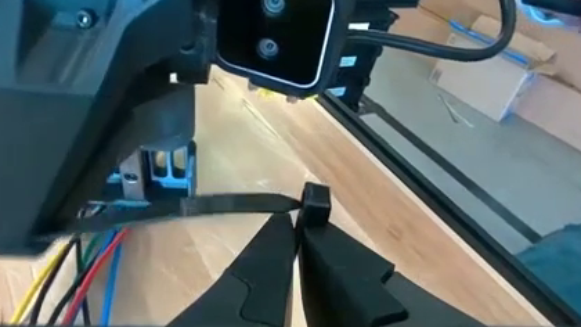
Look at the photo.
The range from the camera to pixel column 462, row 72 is 2.30 metres.
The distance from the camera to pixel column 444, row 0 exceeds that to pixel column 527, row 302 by 2.11 metres.
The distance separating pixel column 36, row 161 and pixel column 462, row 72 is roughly 2.42 metres.
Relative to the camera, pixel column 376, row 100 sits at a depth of 2.13 metres.
